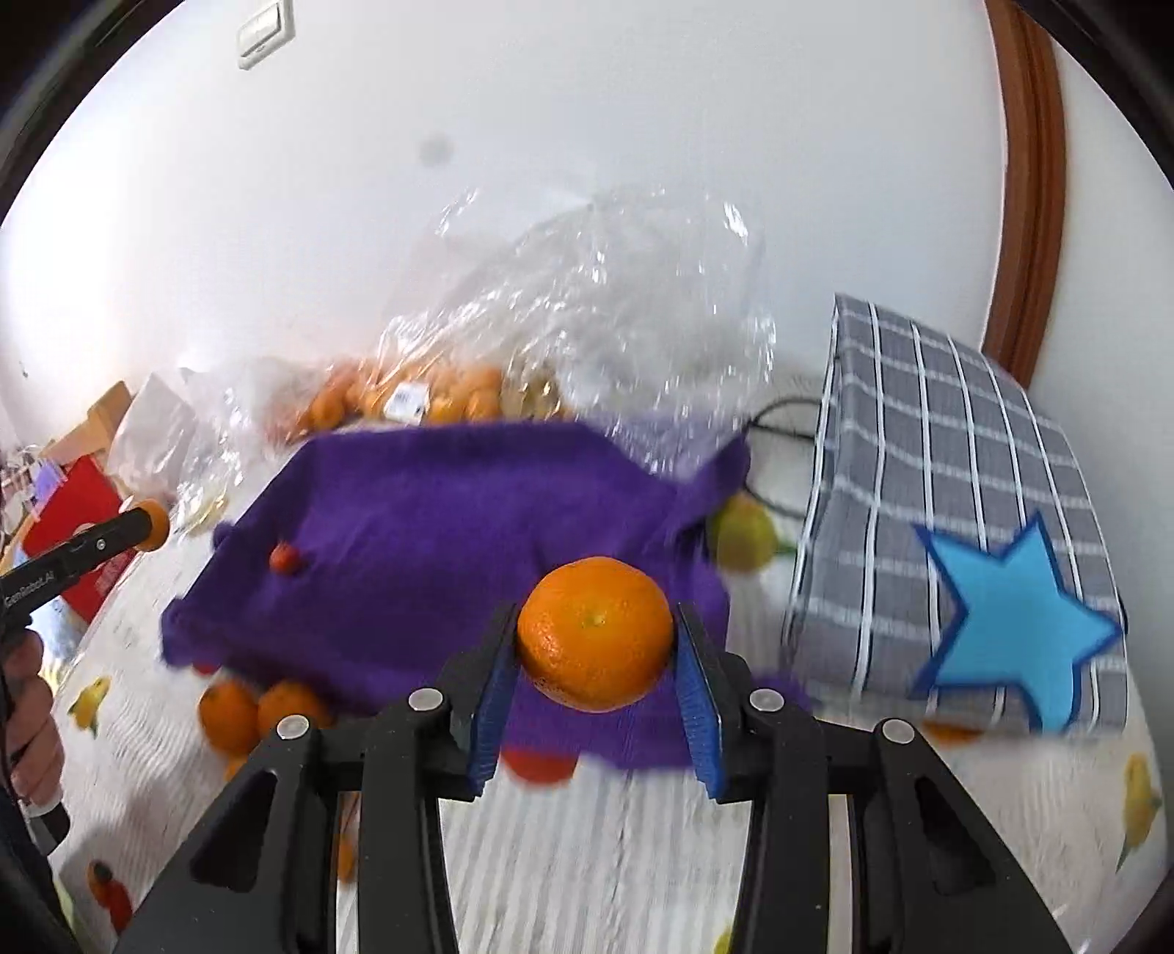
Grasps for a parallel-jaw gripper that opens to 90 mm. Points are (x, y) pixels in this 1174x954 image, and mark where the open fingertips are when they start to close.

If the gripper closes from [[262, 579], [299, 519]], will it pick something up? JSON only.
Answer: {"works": false, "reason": "misses"}

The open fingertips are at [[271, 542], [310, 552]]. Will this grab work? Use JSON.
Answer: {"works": false, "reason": "slips"}

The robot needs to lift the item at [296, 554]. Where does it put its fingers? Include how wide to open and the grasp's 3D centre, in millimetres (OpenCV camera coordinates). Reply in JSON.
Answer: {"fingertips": [[271, 600], [308, 534]], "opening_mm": 61, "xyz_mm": [-214, 47, 264]}

